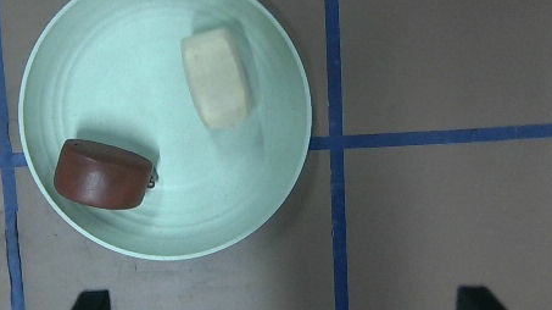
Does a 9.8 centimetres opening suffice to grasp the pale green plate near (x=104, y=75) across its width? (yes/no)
No

